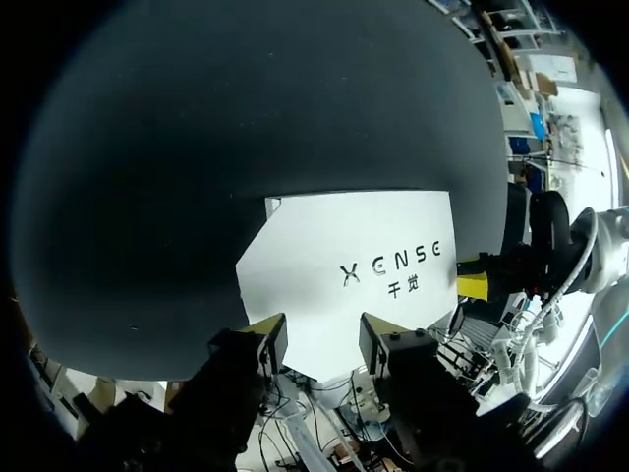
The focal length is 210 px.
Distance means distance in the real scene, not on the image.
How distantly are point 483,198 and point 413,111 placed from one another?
10.28 inches

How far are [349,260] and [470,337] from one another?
1.959 m

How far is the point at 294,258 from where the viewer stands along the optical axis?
0.145 metres

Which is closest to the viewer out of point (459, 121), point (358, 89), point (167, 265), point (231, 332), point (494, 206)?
point (231, 332)

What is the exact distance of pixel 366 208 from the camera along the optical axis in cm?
16.6

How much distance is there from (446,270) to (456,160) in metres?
0.188

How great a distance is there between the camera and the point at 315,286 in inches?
5.97

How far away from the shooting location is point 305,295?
0.488ft

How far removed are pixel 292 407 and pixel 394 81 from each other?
3.880 ft

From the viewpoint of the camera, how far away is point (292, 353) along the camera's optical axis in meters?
0.146

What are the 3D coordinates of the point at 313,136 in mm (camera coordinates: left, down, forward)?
(10, -97, 169)

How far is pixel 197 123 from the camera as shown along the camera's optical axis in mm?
125

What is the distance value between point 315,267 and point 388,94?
0.215 meters

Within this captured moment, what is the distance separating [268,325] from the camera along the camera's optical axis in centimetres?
9.7

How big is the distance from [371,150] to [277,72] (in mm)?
125

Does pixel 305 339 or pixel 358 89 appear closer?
pixel 305 339

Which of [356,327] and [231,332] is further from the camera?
[356,327]

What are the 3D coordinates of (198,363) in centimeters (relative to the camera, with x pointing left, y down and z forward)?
(13.7, 13.1, 16.7)

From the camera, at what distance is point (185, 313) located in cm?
15.4

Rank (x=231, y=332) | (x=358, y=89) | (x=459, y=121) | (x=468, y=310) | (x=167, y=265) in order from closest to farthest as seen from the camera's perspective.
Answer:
(x=231, y=332), (x=167, y=265), (x=358, y=89), (x=459, y=121), (x=468, y=310)

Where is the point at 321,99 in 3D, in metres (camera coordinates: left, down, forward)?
(0.002, -0.137, 0.163)

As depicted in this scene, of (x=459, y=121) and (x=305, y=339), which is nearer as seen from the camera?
(x=305, y=339)

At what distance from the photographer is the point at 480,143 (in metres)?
0.298
